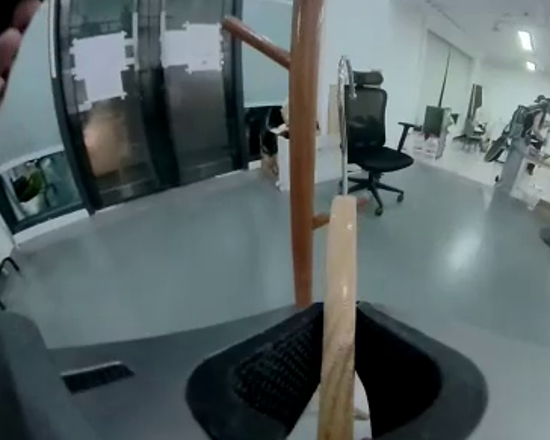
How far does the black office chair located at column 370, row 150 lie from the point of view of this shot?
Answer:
Somewhere near 1.976 m.
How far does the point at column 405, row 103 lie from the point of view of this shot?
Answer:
Somewhere near 3.457 m.
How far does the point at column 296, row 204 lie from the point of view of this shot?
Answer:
Somewhere near 0.292 m.
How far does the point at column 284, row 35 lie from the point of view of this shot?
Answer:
Somewhere near 2.261 m.
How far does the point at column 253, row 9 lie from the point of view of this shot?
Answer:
Somewhere near 1.955 m.
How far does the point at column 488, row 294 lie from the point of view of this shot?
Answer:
Somewhere near 1.009 m.
